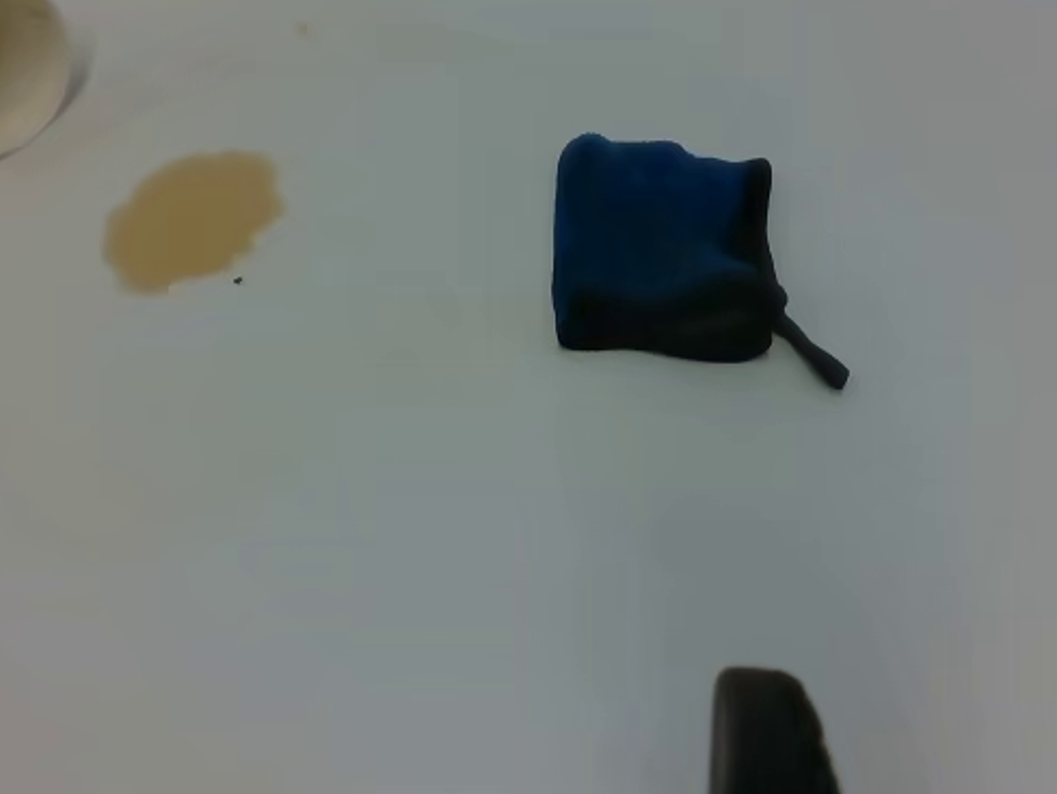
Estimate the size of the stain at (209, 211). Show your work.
True span ≈ 8.3 cm
Endpoints: (104, 246), (274, 191)
Span in pixels = √((274 - 104)² + (246 - 191)²) = 179 px
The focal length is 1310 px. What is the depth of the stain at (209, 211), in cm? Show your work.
Distance from the camera = focal length × true span / span in pixels = 1310 × 8.3 / 179 = 60.7 cm
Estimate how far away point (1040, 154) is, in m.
0.615
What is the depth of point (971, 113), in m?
0.631
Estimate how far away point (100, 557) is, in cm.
53.2
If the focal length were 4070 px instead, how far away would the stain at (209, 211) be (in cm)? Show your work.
Distance from the camera = focal length × true span / span in pixels = 4070 × 8.3 / 179 = 188.7 cm
